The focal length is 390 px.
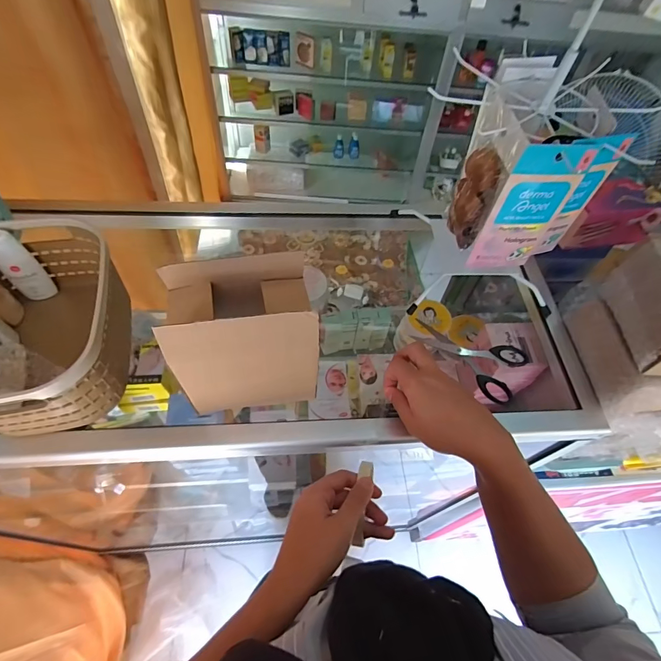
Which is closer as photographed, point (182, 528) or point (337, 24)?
point (182, 528)

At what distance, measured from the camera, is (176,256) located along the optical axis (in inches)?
48.44

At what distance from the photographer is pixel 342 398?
26.06 inches

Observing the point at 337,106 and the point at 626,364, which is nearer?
the point at 626,364

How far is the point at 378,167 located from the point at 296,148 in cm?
49.0

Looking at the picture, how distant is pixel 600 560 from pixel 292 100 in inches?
83.74

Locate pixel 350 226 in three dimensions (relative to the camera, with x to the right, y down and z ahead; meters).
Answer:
(0.100, -0.505, 1.975)

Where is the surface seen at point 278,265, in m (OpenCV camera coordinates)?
(-0.049, -0.059, 0.377)

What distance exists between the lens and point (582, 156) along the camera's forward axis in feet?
1.20

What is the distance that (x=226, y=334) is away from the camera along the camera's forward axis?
319 mm

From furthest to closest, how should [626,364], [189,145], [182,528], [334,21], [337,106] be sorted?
[337,106], [334,21], [189,145], [182,528], [626,364]

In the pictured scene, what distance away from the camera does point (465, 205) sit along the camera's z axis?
42.1cm

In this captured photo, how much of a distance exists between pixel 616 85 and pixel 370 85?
38.43 inches

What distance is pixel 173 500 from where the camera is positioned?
47.93 inches

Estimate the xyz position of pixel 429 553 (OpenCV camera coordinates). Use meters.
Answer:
(0.340, 0.768, 1.261)

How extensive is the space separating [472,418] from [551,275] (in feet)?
1.50

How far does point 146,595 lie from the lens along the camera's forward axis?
1.14 meters

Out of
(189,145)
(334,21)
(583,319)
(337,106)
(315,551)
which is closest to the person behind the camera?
(315,551)

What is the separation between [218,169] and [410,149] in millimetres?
990

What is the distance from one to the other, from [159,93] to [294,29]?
0.76 m

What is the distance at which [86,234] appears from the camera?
455 mm

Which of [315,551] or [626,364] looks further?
[626,364]

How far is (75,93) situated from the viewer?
79.0 cm
